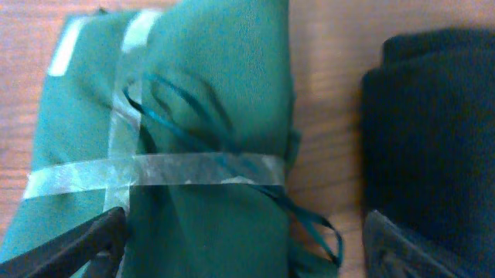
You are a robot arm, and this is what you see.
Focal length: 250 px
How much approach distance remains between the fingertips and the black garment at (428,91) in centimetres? about 3.5 centimetres
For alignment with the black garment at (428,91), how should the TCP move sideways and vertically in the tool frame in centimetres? right by 8.0 centimetres, up by 4.5 centimetres
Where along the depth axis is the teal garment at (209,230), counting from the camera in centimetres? about 9.1 centimetres
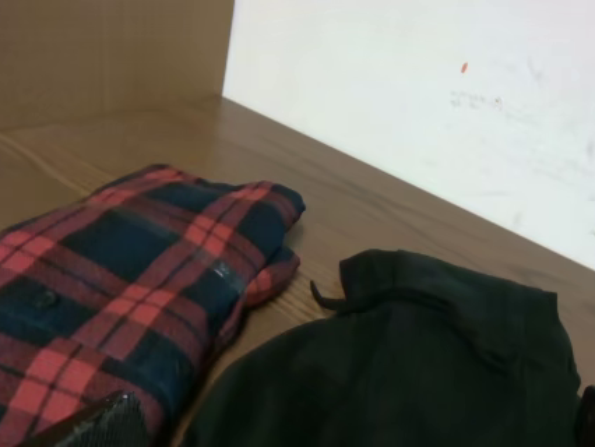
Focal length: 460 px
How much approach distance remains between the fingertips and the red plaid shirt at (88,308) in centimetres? about 13.0 centimetres
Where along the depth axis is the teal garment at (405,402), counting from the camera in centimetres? about 25.1 centimetres
